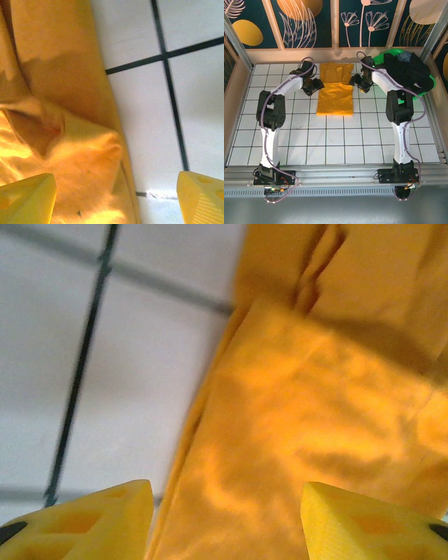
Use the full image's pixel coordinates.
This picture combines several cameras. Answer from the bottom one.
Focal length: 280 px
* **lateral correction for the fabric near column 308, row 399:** Right.
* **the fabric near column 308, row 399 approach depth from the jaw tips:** 6.7 centimetres.
